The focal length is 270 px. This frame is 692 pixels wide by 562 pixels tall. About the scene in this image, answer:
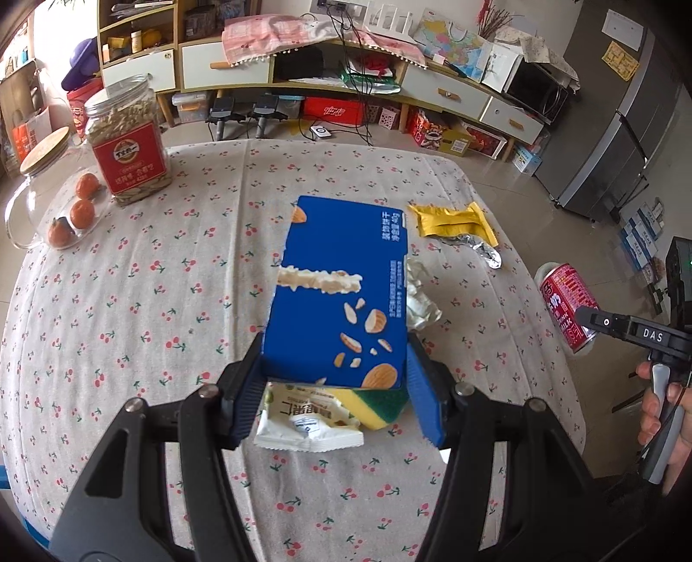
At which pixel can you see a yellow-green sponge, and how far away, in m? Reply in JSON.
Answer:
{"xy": [381, 404], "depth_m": 0.164}

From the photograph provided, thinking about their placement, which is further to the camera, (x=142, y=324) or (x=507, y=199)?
(x=507, y=199)

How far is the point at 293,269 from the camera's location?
114 mm

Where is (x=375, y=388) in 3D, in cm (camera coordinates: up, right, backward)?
(-4.7, 1.6, -9.8)

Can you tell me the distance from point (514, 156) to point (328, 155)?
1.665 meters

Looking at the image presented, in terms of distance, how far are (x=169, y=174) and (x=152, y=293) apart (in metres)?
0.170

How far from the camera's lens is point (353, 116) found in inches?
42.50

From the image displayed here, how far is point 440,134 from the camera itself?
3.491 ft

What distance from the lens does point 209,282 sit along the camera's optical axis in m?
0.229

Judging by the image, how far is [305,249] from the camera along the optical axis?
4.66 inches

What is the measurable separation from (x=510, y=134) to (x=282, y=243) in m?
1.542

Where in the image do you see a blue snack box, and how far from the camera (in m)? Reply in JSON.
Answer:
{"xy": [337, 294], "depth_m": 0.111}

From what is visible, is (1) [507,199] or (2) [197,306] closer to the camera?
(2) [197,306]

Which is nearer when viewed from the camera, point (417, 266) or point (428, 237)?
point (417, 266)

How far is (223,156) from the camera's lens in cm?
32.9

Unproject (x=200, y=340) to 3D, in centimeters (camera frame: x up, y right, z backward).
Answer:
(-5.8, -11.3, -19.8)

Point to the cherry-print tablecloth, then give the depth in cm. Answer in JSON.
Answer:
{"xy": [173, 303], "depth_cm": 21.1}

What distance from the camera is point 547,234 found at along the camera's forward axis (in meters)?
1.005

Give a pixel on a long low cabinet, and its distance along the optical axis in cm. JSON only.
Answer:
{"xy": [433, 91], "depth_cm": 93.7}

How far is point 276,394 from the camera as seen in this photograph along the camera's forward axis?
0.182 m

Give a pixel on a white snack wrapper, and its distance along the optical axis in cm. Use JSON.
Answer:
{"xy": [303, 426], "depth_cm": 16.9}

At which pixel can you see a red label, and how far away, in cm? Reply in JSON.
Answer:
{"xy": [126, 147], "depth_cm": 20.4}

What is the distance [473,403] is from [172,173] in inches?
15.64
